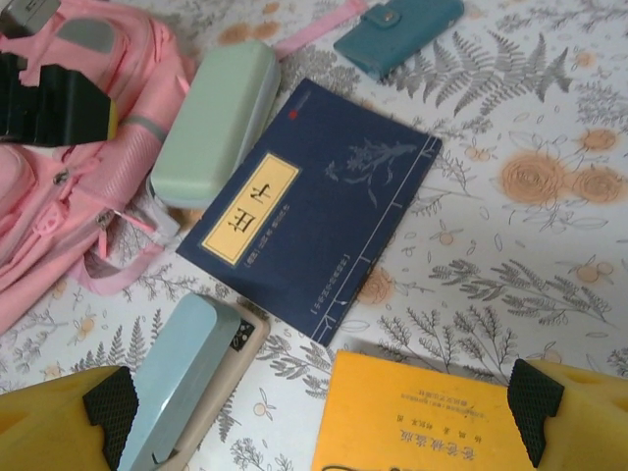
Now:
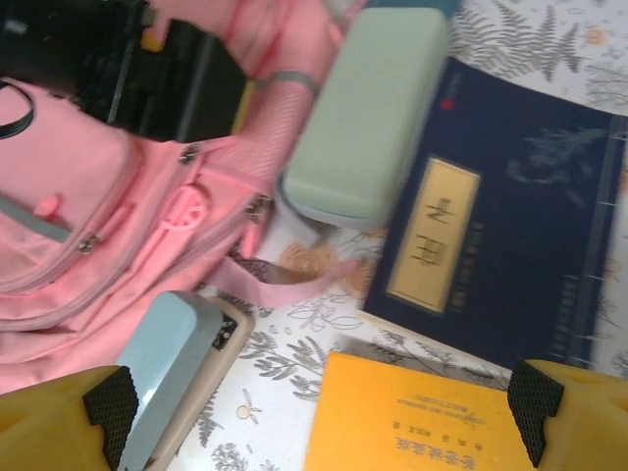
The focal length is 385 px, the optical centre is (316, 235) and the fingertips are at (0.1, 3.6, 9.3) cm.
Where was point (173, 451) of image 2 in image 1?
[194, 446]
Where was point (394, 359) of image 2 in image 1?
[400, 359]
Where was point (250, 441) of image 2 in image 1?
[265, 436]
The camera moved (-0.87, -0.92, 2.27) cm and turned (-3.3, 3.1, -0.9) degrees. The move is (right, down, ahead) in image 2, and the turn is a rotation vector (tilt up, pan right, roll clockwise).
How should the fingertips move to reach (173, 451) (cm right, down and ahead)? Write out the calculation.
In image 1: (194, 446)
Lens distortion: small
Corrected for the turn = (194, 446) rotated by (3.3, -3.1, 0.9) degrees = (171, 420)
Disparity in y = 420 - 451 = -31 px
Pixels from centre = 420 - 235 = 185 px
Depth = (focal length × move down - pixels from centre × move ahead) / disparity = (385 × (-0.92) - 185 × 2.27) / (-31) = (-354.2 - 419.95) / (-31) = -774.15 / (-31) = 25.0 cm
Right of the camera ≈ -9.5 cm
Down from the camera ≈ 14.3 cm
From the fingertips = (right, down, depth) - fingertips = (-9.5, 14.3, 25.0) - (0.1, 3.6, 9.3) = (-9.6, 10.7, 15.7) cm
Between the fingers? no
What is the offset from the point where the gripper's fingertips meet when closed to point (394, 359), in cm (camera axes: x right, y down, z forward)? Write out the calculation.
In image 1: (400, 359)
Lens distortion: small
Corrected for the turn = (400, 359) rotated by (3.3, -3.1, 0.9) degrees = (375, 335)
Disparity in y = 335 - 359 = -24 px
Pixels from centre = 335 - 235 = 100 px
Depth = (focal length × move down - pixels from centre × move ahead) / disparity = (385 × (-0.92) - 100 × 2.27) / (-24) = (-354.2 - 227) / (-24) = -581.2 / (-24) = 24.2 cm
Right of the camera = (x - centre x) × depth / focal length = (394 - 316) × 24.2 / 385 = 4.9 cm
Down from the camera = (y - centre y) × depth / focal length = (359 - 235) × 24.2 / 385 = 7.8 cm
From the fingertips = (right, down, depth) - fingertips = (4.9, 7.8, 24.2) - (0.1, 3.6, 9.3) = (4.8, 4.2, 14.9) cm
Between the fingers? no
